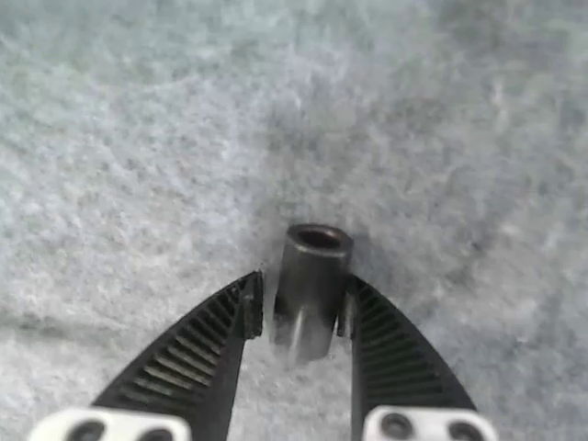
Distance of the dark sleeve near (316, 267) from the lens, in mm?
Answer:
~107 millimeters.
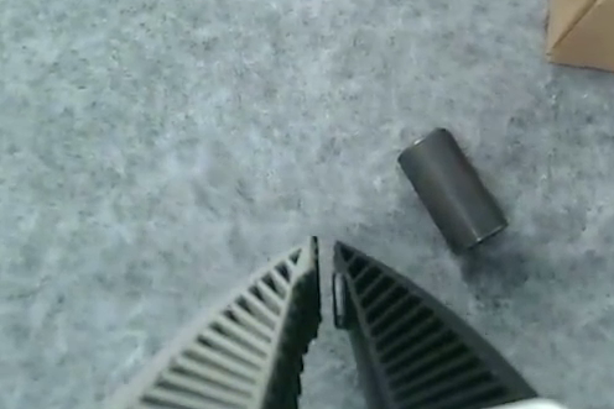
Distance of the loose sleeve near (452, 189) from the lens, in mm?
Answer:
~159 millimeters.
